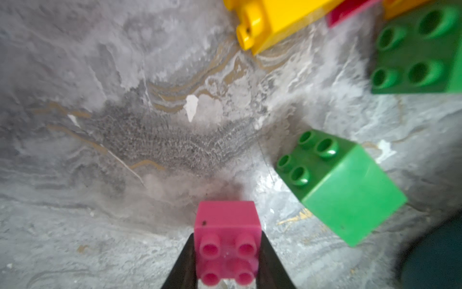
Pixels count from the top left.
The green brick at x=329, y=172 is the goal: which vertical direction on screen gets the pink lego at x=227, y=226 there?
Up
Is the green brick at x=329, y=172 under 5.2 cm across? Yes or no?
Yes
The green brick at x=329, y=172: which way does the pink lego at x=227, y=226 have to move to get there, right or left?
Right
